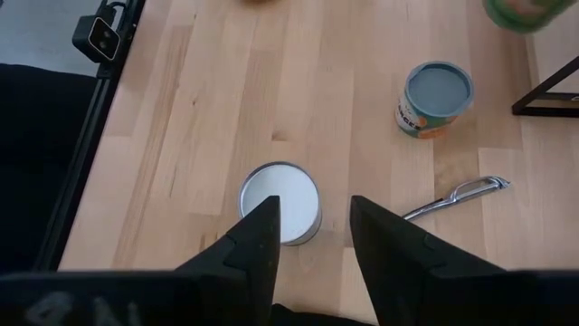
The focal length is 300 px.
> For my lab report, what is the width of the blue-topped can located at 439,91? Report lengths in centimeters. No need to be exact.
6 centimeters.
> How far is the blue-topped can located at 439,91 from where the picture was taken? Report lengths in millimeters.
301 millimeters.
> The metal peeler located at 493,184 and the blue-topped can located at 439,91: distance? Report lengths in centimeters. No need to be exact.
11 centimeters.
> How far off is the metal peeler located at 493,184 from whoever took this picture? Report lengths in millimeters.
308 millimeters.
